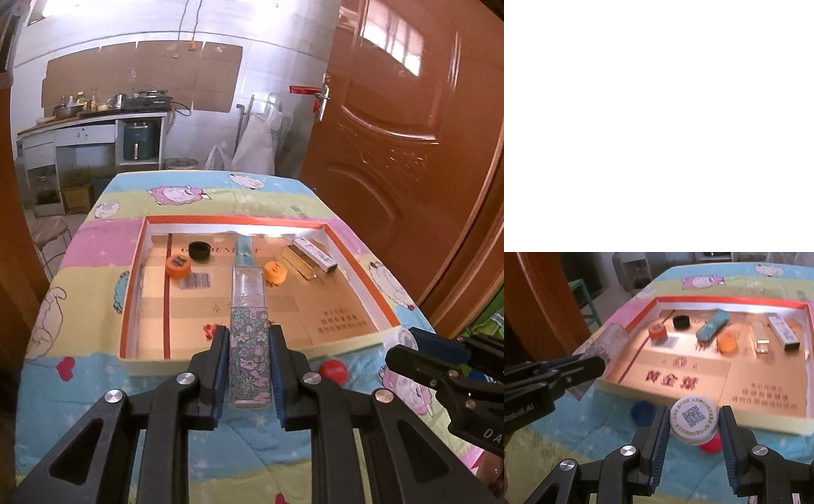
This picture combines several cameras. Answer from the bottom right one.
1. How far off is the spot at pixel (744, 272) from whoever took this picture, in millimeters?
473 millimeters
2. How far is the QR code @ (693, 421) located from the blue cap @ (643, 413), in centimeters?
13 centimeters
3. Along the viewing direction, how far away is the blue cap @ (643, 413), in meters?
0.24 meters
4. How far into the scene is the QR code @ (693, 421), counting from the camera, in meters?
0.12 meters
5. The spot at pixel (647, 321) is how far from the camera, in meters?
0.39 meters
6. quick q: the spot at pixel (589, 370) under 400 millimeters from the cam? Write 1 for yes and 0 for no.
1
